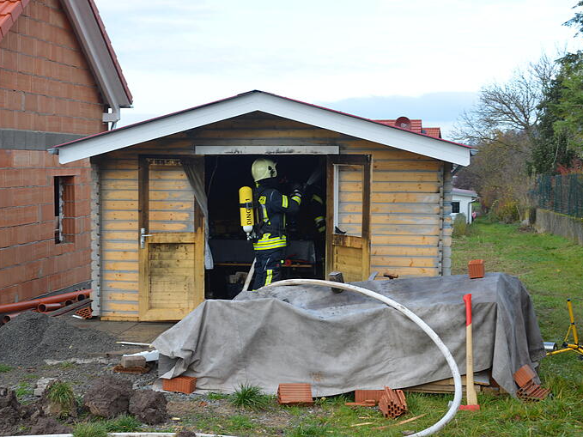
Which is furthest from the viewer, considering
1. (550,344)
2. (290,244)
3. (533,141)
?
(533,141)

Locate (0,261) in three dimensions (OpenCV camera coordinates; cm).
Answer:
(-449, 66, 1136)

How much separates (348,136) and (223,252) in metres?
3.58

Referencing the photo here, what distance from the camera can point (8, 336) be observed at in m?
9.16

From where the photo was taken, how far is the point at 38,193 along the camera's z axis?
41.1 feet

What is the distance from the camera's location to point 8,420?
6.01m

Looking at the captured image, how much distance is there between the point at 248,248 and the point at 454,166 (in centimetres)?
395

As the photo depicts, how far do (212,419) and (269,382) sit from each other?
2.98ft

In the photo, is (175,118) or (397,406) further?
(175,118)

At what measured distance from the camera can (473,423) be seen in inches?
240

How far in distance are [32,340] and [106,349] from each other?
1.04m

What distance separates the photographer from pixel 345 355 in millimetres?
7112

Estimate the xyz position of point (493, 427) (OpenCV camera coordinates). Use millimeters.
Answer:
(1648, 1711, 6009)

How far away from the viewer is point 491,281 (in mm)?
7407

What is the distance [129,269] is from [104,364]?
232cm

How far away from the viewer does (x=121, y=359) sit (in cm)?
800

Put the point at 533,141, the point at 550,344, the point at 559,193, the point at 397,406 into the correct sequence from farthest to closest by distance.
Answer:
the point at 533,141 > the point at 559,193 > the point at 550,344 > the point at 397,406

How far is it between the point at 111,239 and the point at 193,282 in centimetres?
133

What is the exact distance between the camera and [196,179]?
33.6 ft

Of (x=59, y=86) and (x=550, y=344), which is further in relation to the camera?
(x=59, y=86)

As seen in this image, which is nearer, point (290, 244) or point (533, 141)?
point (290, 244)

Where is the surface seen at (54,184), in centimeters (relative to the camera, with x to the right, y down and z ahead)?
(-440, -64, 1366)

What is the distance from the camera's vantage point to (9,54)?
1170 centimetres
